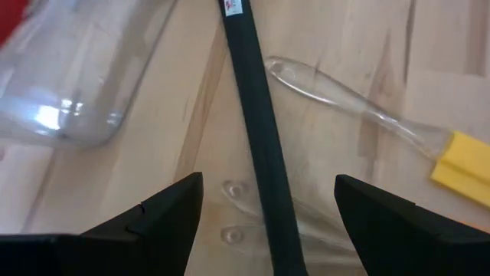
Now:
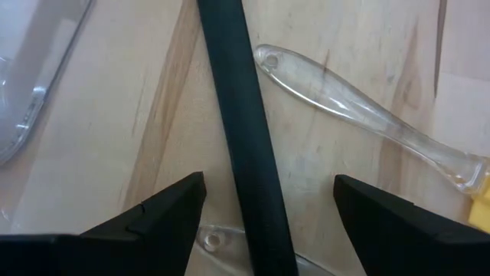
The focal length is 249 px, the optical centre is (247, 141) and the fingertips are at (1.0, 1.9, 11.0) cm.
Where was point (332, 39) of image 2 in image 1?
[322, 49]
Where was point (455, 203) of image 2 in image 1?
[423, 167]
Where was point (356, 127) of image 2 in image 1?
[341, 111]
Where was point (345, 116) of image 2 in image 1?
[333, 104]
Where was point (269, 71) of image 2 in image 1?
[276, 74]
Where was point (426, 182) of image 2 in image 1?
[399, 151]
